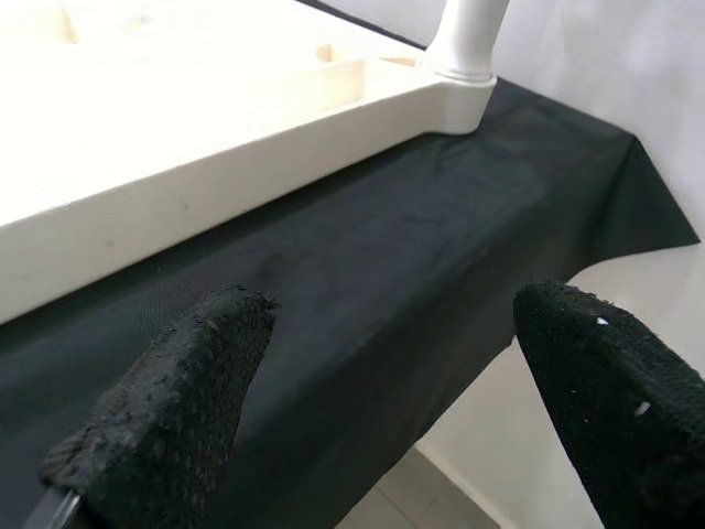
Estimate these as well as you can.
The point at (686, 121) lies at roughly 0.40 metres from the camera.
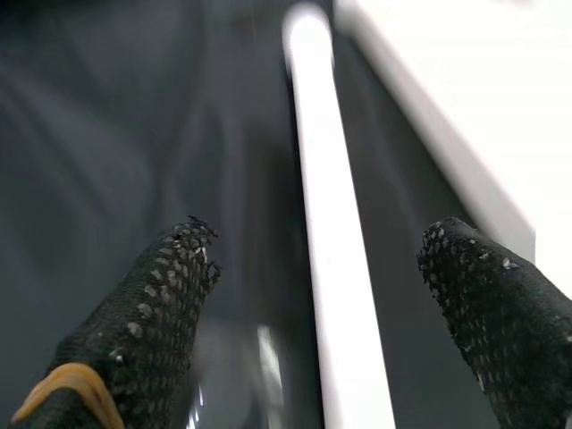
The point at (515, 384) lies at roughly 0.06 metres from the camera.
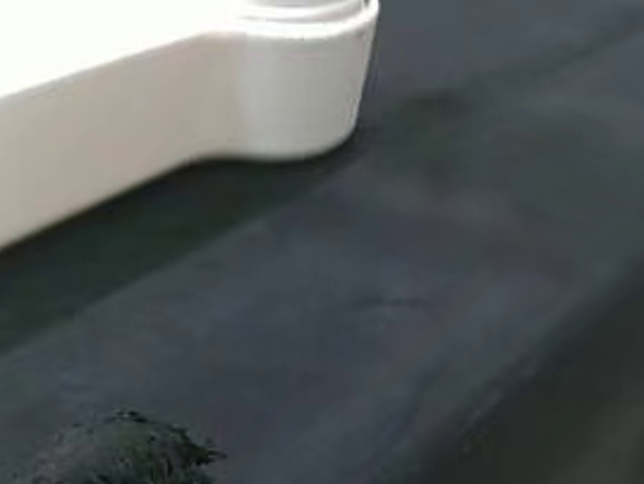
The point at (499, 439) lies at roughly 0.23 metres from the camera.
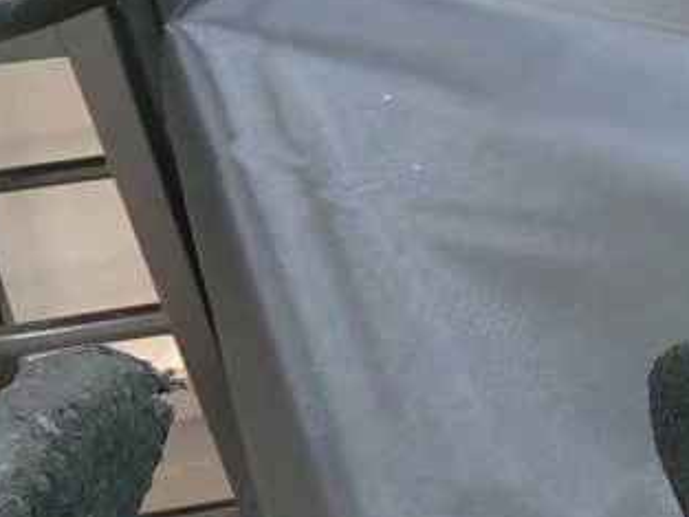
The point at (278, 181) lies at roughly 0.22 metres from the camera.
